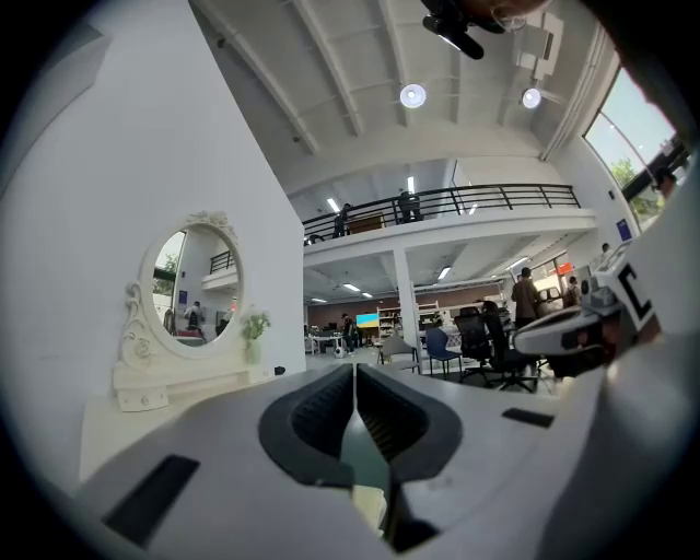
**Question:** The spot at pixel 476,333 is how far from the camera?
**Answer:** 211.7 centimeters.

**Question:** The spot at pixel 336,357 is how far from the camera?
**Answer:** 609.7 centimeters.

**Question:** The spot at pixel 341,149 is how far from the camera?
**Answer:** 418.8 centimeters.

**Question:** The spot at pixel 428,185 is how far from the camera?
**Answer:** 459.1 centimeters.

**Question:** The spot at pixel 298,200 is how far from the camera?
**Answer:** 508.7 centimeters.

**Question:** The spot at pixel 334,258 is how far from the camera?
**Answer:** 366.9 centimeters.

